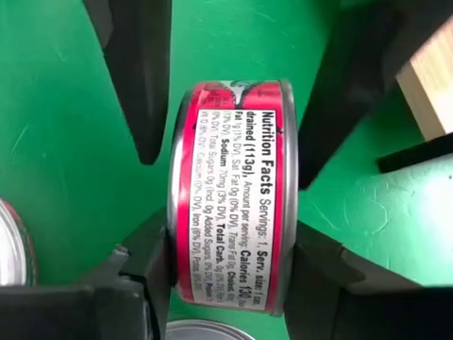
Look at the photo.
How much should the hand move up or down, in its own frame, to line up with the tin at (x=232, y=175)?
Options: 24 mm up | 24 mm down

24 mm up

Sideways move to line up with the tin at (x=232, y=175), please. Answer in millimetres.

1 mm right

